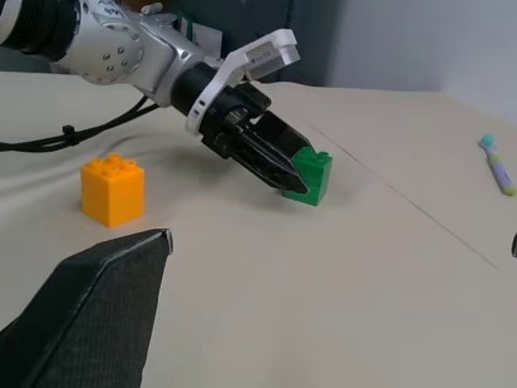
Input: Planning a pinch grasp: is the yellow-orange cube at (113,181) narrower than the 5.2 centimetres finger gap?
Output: Yes
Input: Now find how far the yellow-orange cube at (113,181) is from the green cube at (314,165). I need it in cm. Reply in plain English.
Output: The green cube at (314,165) and the yellow-orange cube at (113,181) are 16.0 centimetres apart.
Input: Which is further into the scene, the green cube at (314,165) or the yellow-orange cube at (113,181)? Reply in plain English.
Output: Depth comparison of the green cube at (314,165) and the yellow-orange cube at (113,181): the farther is the green cube.
